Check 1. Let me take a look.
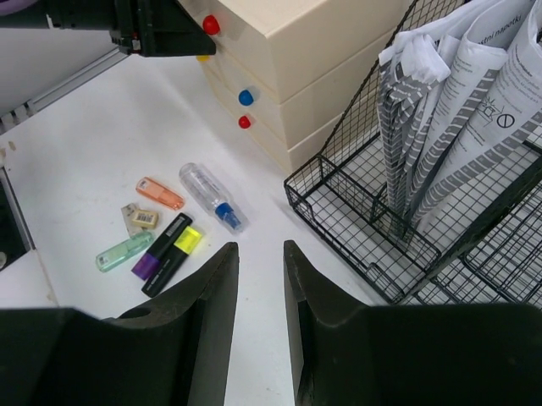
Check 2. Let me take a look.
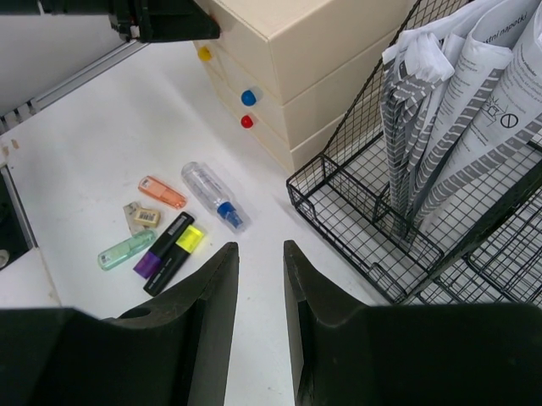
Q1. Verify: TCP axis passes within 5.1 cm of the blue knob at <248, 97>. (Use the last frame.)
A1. No.

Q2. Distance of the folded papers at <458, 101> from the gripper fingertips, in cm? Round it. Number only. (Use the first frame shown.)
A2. 19

